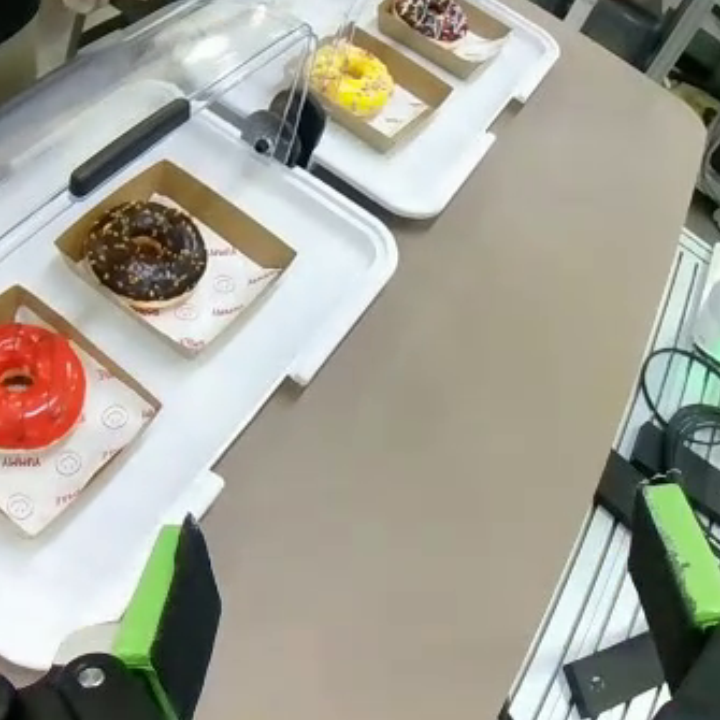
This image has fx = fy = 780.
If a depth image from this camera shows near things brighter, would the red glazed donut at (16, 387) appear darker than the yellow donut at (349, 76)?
no

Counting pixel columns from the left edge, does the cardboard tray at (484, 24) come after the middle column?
yes

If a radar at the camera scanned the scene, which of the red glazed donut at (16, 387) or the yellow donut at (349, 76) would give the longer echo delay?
the yellow donut

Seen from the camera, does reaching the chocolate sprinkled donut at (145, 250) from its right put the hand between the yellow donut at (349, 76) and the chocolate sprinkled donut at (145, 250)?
yes

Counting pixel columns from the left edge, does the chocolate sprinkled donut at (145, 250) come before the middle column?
yes

